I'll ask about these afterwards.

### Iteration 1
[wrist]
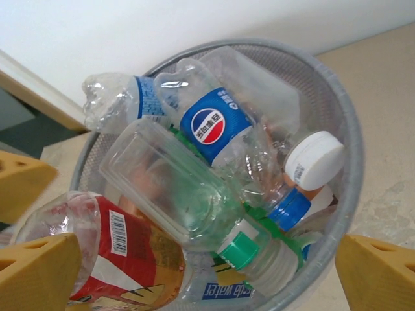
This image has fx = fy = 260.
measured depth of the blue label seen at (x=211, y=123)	18.5 cm
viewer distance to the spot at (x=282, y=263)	18.1 cm
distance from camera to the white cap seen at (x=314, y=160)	16.5 cm

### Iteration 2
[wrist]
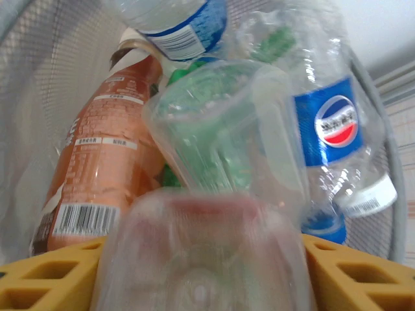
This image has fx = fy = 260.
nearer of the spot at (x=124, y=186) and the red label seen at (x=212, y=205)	the red label seen at (x=212, y=205)
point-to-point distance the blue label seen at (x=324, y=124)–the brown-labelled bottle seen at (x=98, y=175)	12.0 cm

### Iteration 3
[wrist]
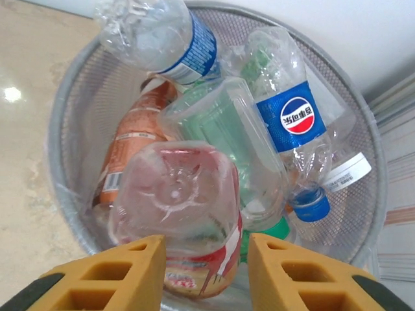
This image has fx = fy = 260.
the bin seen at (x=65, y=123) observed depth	16.9 cm
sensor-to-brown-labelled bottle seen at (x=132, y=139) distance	19.5 cm
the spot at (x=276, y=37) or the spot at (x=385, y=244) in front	the spot at (x=276, y=37)
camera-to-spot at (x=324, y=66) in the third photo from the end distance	19.1 cm
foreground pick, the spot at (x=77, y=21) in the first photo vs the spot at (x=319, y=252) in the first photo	the spot at (x=319, y=252) in the first photo

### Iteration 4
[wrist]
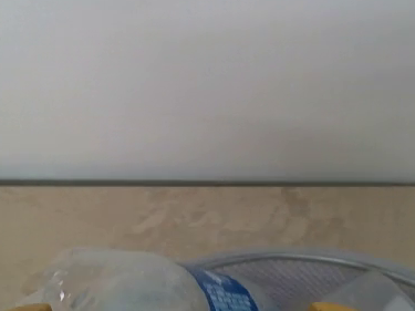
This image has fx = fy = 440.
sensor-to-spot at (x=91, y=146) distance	56.1 cm
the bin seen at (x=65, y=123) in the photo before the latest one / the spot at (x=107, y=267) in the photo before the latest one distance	12.8 cm
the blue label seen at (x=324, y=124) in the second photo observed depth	13.7 cm
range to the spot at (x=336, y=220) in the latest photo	52.9 cm
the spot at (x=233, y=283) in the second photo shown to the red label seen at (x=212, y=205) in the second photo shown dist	2.0 cm
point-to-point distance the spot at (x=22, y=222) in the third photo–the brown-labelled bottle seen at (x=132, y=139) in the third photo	31.3 cm
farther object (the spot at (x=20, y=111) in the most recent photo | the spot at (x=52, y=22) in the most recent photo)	the spot at (x=20, y=111) in the most recent photo
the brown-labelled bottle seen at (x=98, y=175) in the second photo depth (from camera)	12.4 cm
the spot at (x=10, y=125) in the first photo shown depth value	314.8 cm
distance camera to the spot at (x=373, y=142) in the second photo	20.2 cm
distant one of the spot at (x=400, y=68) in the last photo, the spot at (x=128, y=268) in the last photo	the spot at (x=400, y=68) in the last photo
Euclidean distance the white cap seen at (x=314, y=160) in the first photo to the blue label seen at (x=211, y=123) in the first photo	7.4 cm
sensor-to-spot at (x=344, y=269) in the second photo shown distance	7.0 cm
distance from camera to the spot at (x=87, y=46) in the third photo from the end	16.3 cm
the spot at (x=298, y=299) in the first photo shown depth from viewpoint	13.5 cm
